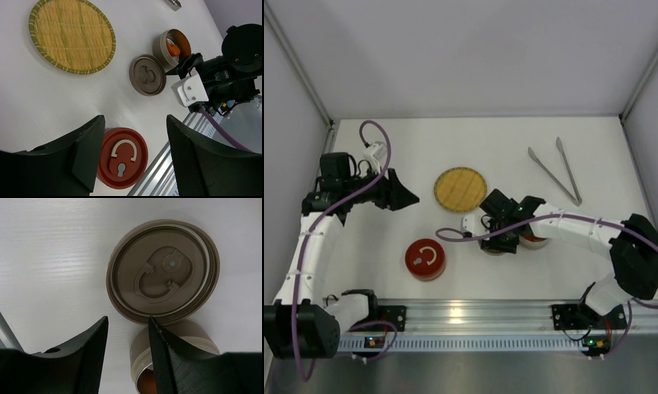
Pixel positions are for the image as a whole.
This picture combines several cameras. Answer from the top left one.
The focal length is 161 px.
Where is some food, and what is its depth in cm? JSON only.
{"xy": [173, 49], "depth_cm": 49.1}
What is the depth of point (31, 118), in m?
0.291
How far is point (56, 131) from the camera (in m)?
0.310
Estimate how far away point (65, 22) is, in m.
0.342
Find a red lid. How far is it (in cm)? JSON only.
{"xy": [123, 157], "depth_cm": 31.2}
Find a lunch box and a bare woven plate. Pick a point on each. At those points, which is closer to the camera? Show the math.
Lunch box: pixel (159, 46), depth ≈ 44.9 cm
Bare woven plate: pixel (72, 36), depth ≈ 34.7 cm
Compare the depths: 34.7 < 44.9
Closer: bare woven plate
